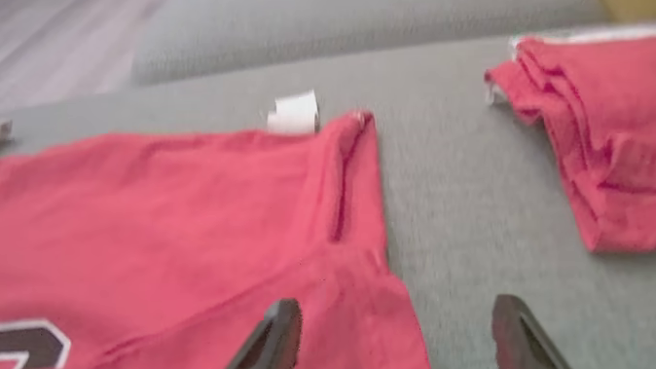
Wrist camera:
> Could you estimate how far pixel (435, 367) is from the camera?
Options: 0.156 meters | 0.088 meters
0.156 meters
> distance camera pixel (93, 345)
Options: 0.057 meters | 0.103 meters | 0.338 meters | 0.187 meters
0.187 meters
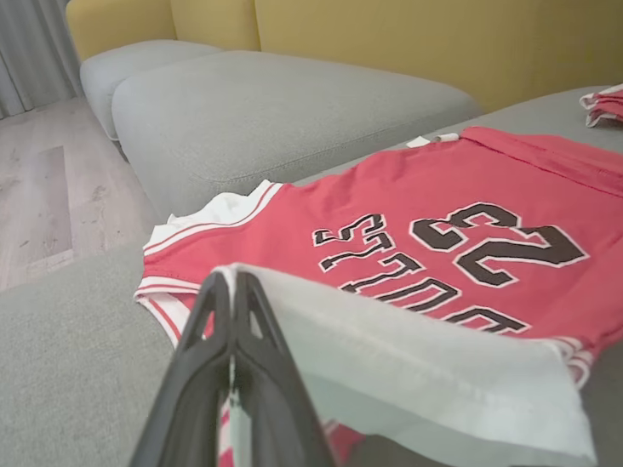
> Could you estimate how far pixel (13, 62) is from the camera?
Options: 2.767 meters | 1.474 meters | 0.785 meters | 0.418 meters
2.767 meters
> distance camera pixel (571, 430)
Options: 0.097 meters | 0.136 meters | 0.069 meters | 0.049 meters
0.136 meters
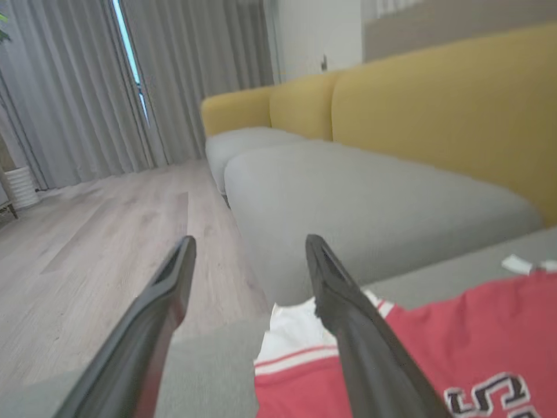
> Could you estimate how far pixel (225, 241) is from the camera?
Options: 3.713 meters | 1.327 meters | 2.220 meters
1.327 meters
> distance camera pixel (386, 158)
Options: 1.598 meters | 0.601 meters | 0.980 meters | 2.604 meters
0.980 meters
